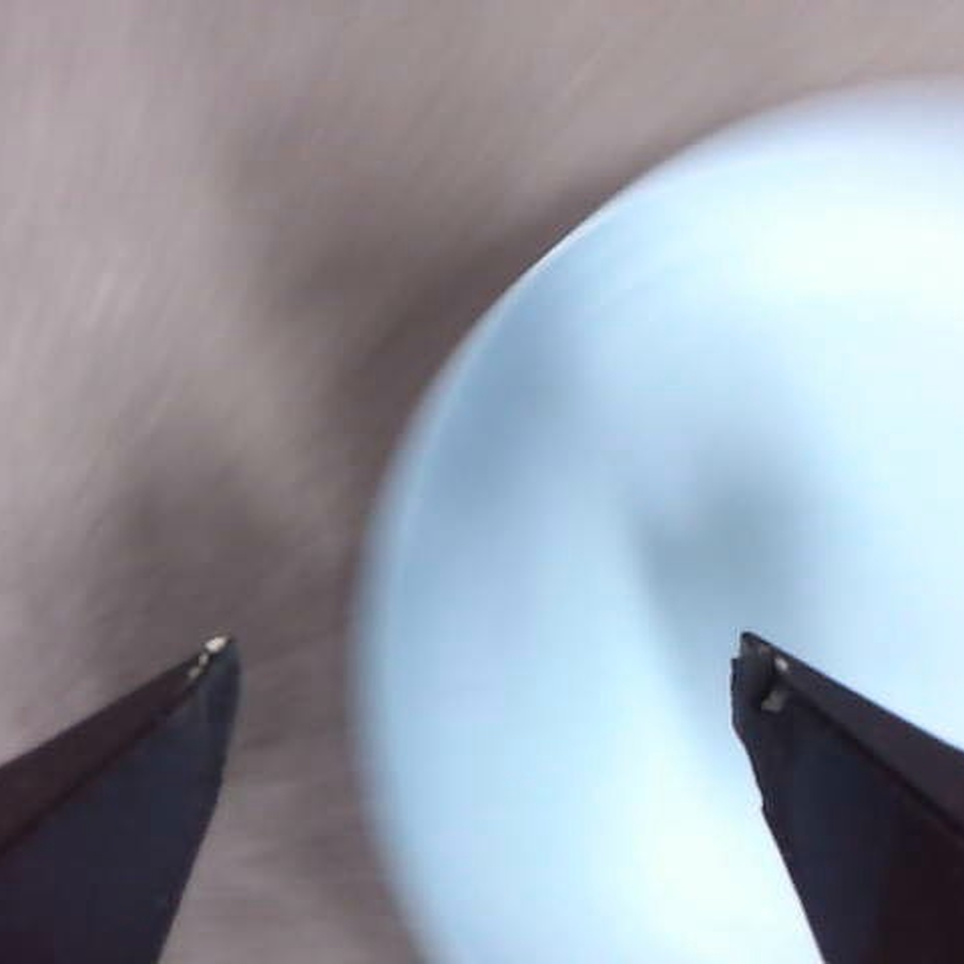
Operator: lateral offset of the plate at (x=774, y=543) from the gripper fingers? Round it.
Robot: Right 6 centimetres
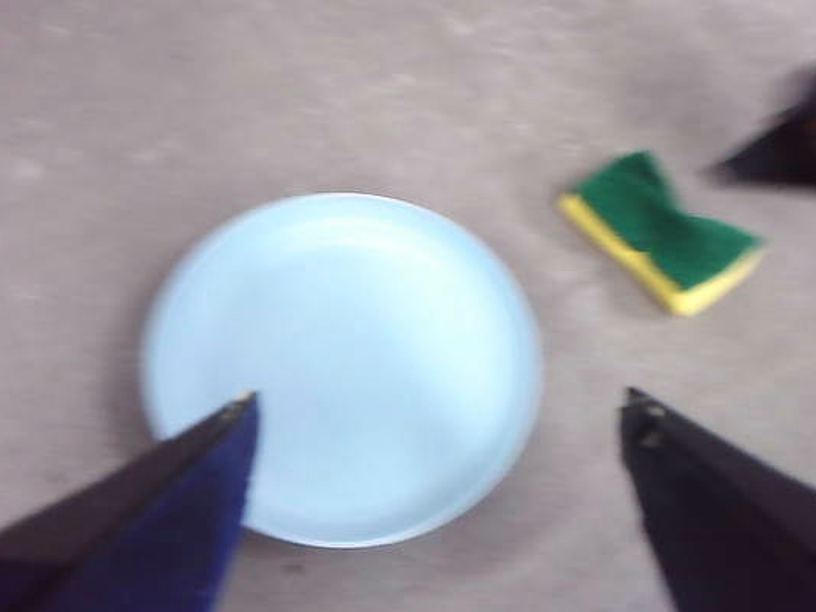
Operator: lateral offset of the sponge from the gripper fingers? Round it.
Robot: Right 14 centimetres
